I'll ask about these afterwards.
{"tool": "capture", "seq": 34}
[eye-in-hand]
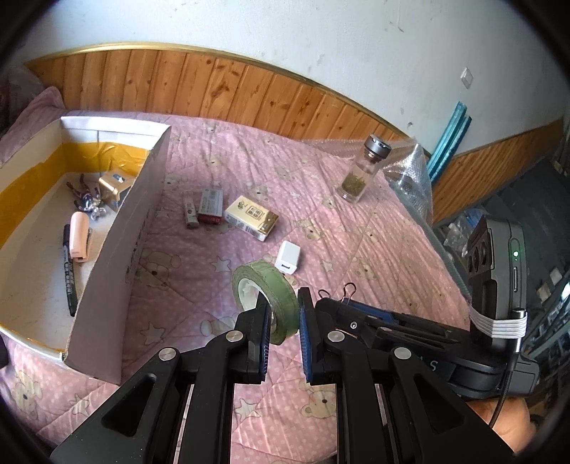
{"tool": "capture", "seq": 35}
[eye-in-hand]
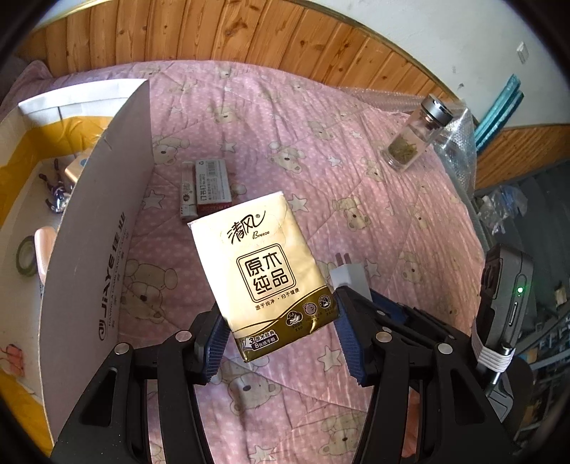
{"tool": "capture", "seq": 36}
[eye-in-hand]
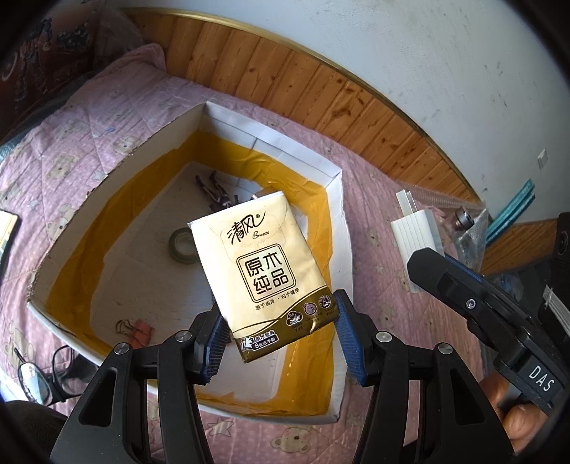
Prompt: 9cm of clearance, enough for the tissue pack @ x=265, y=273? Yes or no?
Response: yes

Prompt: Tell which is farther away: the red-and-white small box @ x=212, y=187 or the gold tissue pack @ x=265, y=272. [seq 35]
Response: red-and-white small box

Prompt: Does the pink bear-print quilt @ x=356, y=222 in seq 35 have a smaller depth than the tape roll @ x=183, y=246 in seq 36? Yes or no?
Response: no

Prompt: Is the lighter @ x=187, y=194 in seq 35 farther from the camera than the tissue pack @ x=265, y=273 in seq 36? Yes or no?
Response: yes

